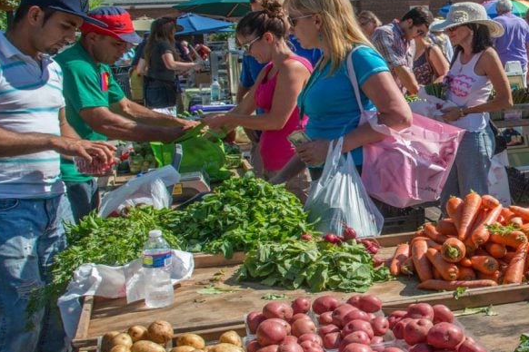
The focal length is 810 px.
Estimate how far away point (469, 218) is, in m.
3.88
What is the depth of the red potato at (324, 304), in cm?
293.6
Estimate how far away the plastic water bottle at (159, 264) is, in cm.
326.8
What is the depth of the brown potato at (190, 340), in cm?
267.0
